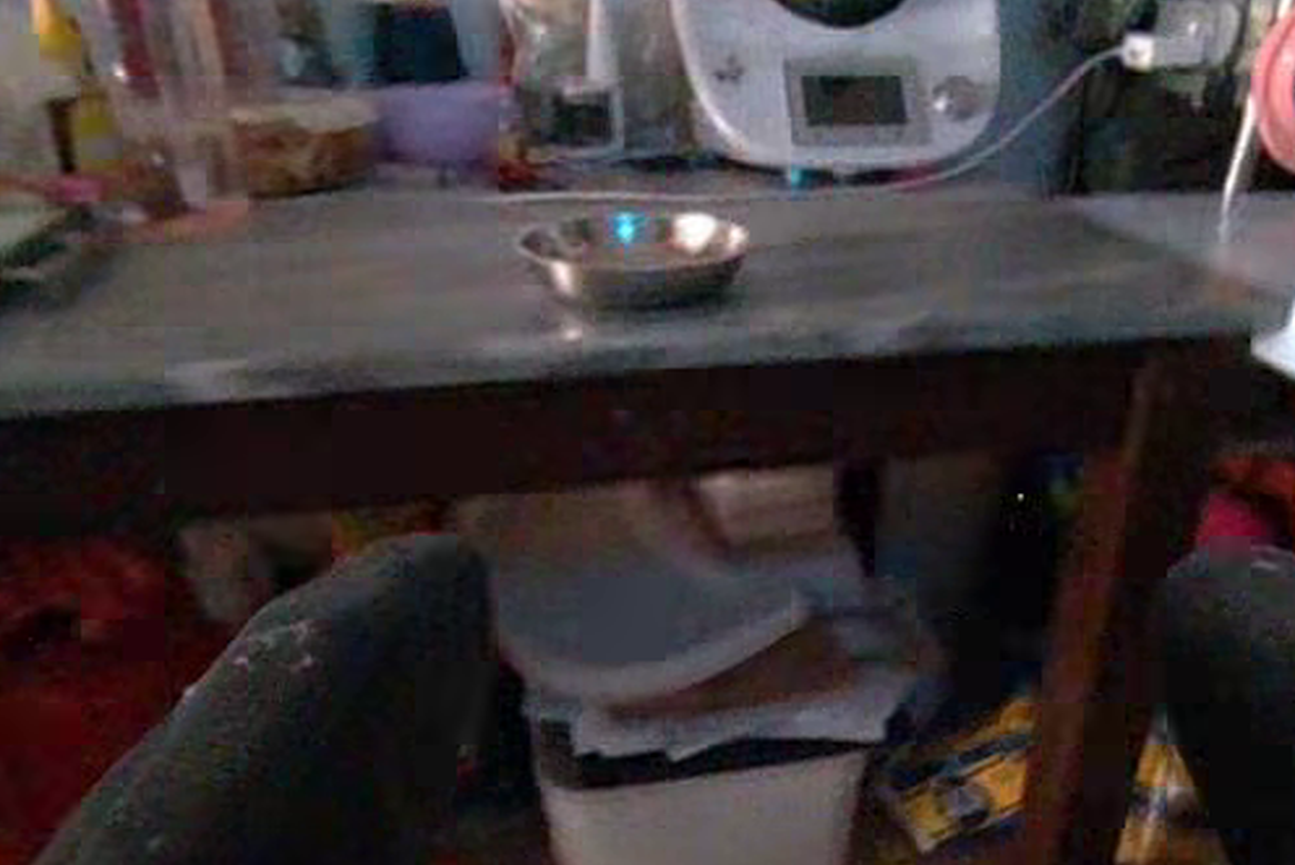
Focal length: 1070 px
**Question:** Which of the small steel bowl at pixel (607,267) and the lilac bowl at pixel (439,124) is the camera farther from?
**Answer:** The lilac bowl.

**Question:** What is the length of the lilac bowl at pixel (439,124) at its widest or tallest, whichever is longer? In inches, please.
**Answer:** 3.9 inches.

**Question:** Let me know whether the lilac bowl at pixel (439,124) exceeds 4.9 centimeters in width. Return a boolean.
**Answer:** True

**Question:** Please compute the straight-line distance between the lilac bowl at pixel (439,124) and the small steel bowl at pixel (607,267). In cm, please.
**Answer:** 43.3 centimeters.

